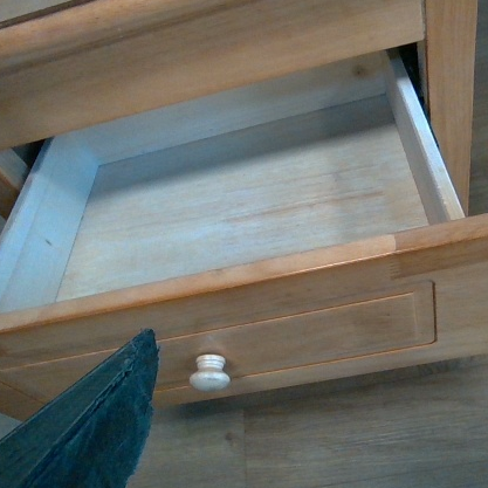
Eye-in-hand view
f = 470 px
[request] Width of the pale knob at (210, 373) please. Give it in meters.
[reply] about 0.020 m
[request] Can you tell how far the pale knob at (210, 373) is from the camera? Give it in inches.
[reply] about 11.1 in
